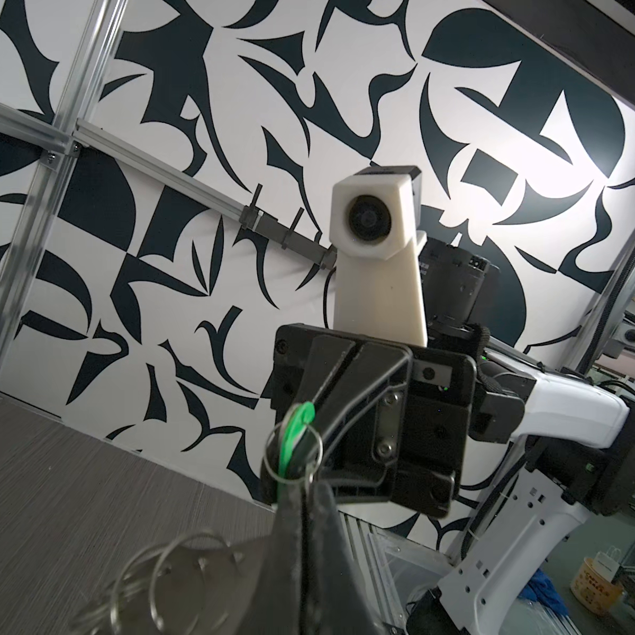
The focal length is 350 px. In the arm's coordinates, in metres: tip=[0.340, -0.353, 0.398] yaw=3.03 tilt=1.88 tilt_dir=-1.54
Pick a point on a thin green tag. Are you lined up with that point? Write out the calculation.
Thin green tag: pixel (296, 434)
Spot straight below the gripper: below the picture
Gap right in the picture ≈ -0.004 m
Gap up in the picture ≈ 0.021 m
Picture right, in the arm's axes = (cos(yaw), sin(yaw)) = (cos(3.03), sin(3.03)) = (-0.994, 0.111)
Picture up, in the arm's axes = (-sin(yaw), cos(yaw)) = (-0.111, -0.994)
Move = gap right · picture right + gap up · picture up = -0.004 · (-0.994, 0.111) + 0.021 · (-0.111, -0.994) = (0.002, -0.021) m
New position = tip + move = (0.340, -0.353) + (0.002, -0.021) = (0.342, -0.374) m
Distance to move = √(0.002² + (-0.021)²) = 0.021 m
Lined up (within 0.02 m)? 0.021 ≥ 0.02, so no
